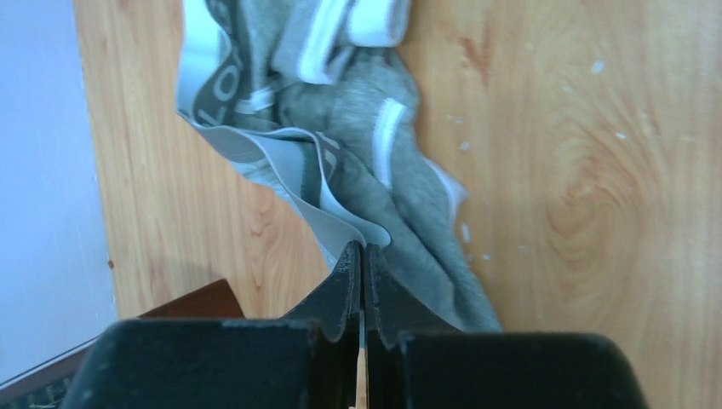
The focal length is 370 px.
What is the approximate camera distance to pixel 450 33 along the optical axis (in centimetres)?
15.7

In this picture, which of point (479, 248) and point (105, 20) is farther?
point (105, 20)

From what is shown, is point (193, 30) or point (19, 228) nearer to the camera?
point (193, 30)

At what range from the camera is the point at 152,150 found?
1.160 feet

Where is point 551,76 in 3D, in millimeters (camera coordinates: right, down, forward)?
(68, -49, 135)

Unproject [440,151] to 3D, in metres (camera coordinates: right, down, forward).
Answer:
(0.033, -0.026, 0.167)

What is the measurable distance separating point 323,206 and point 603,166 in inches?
4.17

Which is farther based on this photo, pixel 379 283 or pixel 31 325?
pixel 31 325

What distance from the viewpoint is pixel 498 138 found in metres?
0.150

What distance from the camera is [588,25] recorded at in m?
0.126

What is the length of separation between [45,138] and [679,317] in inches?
22.72

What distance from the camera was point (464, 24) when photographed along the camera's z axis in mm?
152

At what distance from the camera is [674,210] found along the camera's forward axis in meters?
0.118

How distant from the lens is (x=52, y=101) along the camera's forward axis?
42.7cm

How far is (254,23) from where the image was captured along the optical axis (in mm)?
194

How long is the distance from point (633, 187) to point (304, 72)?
0.133m

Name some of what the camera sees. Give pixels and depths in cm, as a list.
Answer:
- underwear (358, 128): 16.7 cm
